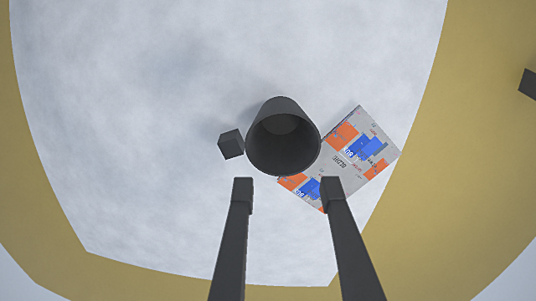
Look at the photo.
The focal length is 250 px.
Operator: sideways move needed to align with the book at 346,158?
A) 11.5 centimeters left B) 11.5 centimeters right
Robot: B)
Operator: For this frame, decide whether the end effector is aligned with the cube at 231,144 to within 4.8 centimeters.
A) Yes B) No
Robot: B)
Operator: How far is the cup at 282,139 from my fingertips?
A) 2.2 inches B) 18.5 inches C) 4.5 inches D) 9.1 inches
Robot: D)
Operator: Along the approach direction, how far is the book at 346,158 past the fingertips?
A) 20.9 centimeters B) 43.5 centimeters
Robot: A)
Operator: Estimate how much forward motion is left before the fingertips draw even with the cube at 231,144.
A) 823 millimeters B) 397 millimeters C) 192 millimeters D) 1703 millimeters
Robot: C)
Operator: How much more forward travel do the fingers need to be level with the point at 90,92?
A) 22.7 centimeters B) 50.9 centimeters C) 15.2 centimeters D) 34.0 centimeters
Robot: A)
